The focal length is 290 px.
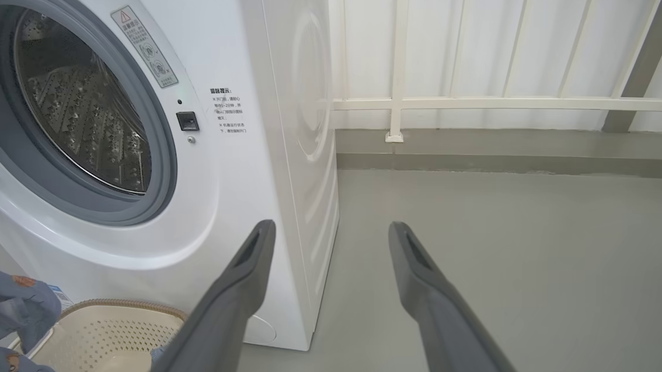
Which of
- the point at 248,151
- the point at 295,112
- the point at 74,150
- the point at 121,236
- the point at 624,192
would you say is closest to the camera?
the point at 248,151

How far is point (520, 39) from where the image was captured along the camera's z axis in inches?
34.11

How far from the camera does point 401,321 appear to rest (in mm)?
563

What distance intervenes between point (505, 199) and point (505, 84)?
39.7 cm

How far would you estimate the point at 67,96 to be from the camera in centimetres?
50.7

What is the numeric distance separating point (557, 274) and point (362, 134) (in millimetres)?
759

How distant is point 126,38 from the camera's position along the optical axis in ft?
0.873

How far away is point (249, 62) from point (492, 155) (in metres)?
0.935

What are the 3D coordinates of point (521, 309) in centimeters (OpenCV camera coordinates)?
(37.8, 24.6, 56.4)

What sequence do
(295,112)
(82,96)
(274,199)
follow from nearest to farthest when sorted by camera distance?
(274,199) → (295,112) → (82,96)

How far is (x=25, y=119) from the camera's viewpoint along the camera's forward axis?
41.9cm

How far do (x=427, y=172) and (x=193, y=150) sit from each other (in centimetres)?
84.5

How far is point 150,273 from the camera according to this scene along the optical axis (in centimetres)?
44.7

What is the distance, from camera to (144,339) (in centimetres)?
52.4

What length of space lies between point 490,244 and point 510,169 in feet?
1.258

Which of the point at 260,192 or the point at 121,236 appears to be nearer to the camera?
the point at 260,192

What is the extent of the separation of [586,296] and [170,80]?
2.681 ft

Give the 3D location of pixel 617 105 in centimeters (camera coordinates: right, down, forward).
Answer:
(95.2, -26.6, 91.1)

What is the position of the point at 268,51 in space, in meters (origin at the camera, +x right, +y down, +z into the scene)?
(-0.061, -0.132, 0.275)

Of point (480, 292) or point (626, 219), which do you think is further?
point (626, 219)

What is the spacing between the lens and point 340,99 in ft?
3.283

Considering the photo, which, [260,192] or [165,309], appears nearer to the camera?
[260,192]

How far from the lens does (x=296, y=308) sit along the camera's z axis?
0.437 meters
